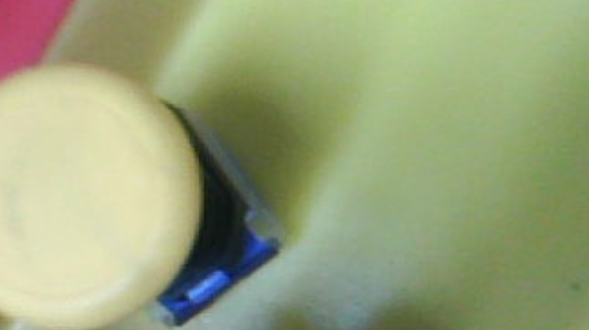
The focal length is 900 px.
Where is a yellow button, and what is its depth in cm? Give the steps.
Position in the image: (70, 175)
Opposite edges: (26, 319), (109, 72)
Span in pixels = sqrt((109 - 26)^2 + (319 - 72)^2) = 261 px
Physical span ≈ 3.7 cm
Distance from the camera = focal length * physical span / span in pixels = 900 * 3.7 / 261 = 12.8 cm
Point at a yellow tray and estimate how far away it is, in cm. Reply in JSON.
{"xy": [553, 70], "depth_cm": 19.5}
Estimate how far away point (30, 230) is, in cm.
12.7
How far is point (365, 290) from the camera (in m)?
0.197
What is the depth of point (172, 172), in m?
0.126
